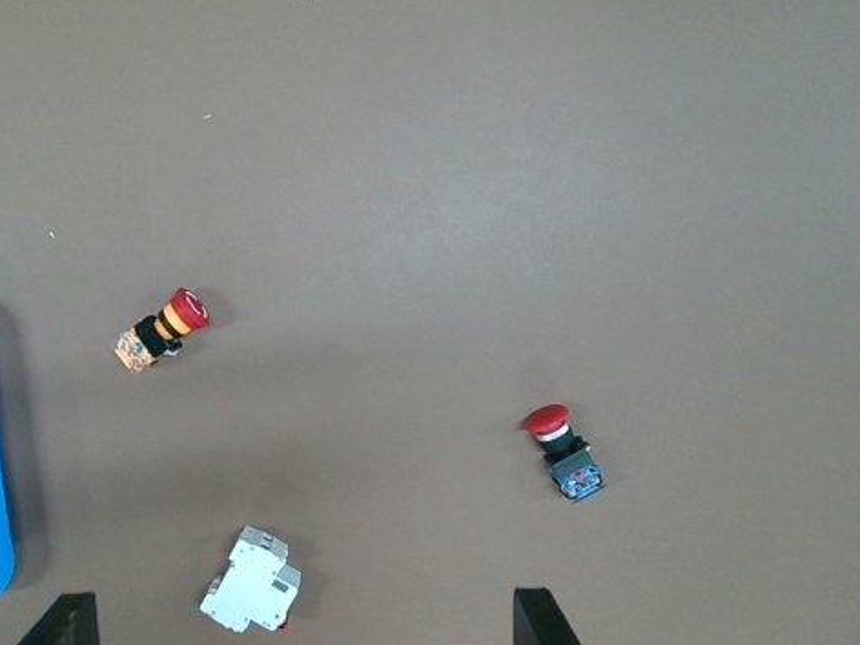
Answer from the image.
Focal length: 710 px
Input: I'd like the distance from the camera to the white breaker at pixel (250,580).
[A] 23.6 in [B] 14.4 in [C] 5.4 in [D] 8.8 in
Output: A
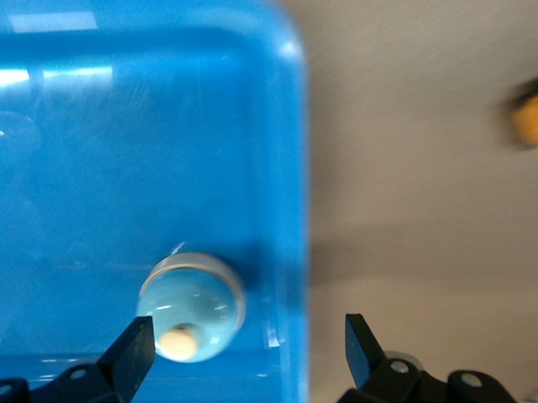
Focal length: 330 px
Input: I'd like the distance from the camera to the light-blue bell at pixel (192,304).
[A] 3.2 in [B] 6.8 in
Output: B
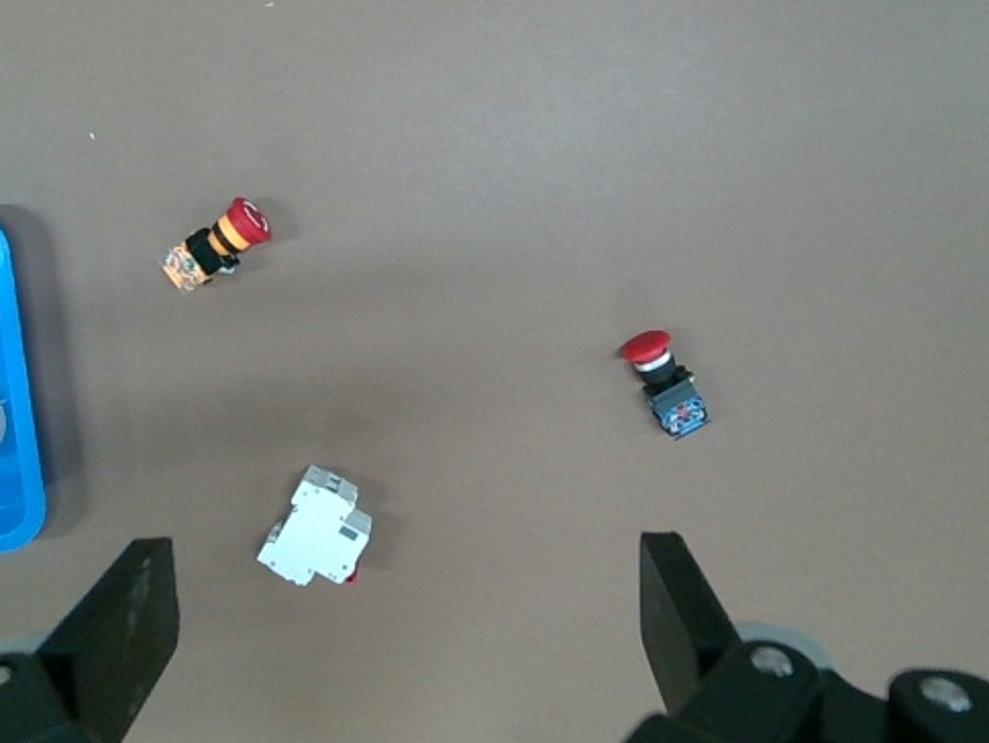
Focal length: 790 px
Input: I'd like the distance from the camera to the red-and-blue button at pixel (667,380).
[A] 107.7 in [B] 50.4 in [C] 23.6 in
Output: C
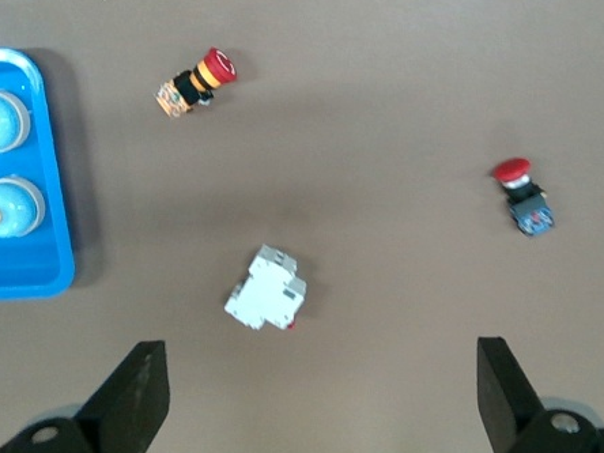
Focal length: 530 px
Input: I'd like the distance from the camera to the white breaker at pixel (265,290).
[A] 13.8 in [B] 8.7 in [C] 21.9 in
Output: C
